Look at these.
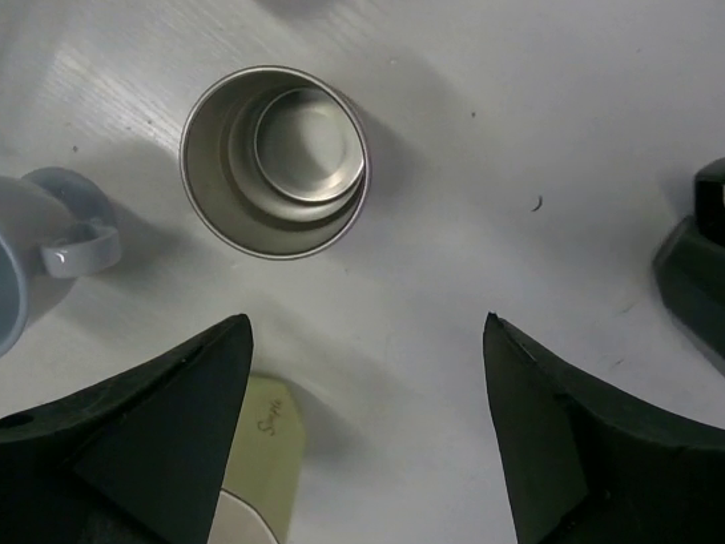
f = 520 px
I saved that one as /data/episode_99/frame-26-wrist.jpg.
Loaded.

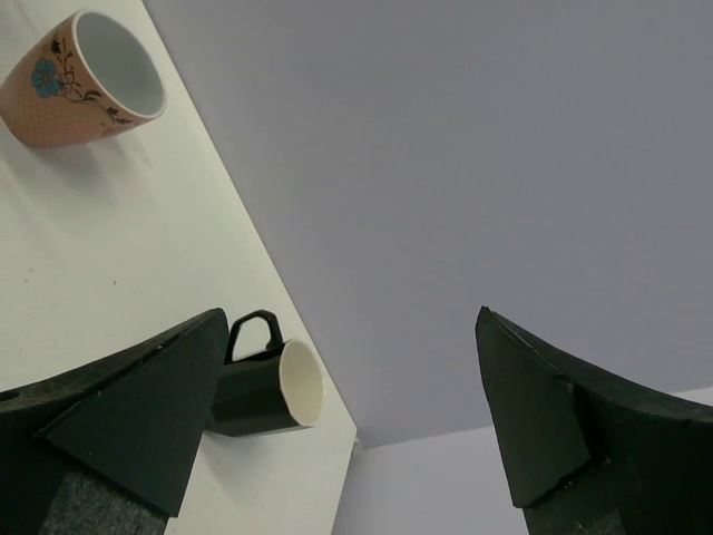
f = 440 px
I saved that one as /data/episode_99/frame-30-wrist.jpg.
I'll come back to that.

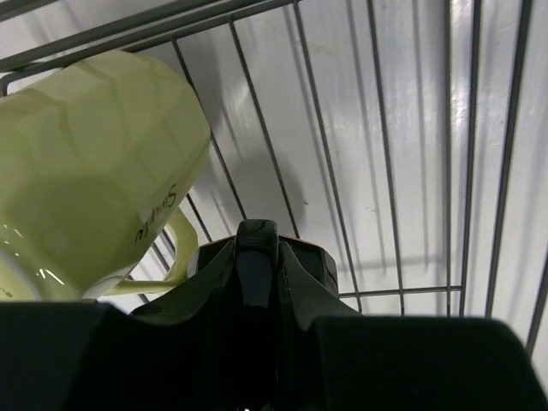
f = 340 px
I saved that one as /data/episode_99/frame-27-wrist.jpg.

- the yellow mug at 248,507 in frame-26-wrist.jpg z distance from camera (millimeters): 236
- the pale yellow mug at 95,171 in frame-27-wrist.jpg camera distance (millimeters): 106
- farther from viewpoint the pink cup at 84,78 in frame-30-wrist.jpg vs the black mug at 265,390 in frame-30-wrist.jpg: black mug
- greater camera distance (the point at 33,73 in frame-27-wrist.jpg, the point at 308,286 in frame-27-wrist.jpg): point at 33,73 in frame-27-wrist.jpg
